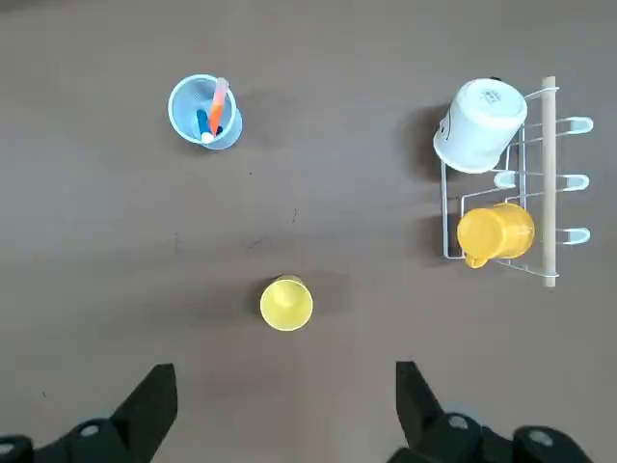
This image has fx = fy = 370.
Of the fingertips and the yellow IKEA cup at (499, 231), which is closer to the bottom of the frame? The fingertips are closer to the bottom edge than the yellow IKEA cup at (499, 231).
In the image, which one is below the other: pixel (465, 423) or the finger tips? In the image, pixel (465, 423) is below the finger tips.
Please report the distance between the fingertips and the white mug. The white mug sits 16.4 inches from the gripper's fingertips.
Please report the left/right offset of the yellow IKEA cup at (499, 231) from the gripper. With respect to the gripper tips, the lateral displacement of the yellow IKEA cup at (499, 231) is 9.5 inches to the right.
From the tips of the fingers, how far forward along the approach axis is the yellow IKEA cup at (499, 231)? To be level with the yellow IKEA cup at (499, 231), the gripper must still advance 12.0 inches.
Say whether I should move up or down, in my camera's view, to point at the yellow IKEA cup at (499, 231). In my own camera frame, to point at the yellow IKEA cup at (499, 231) I have to go up.
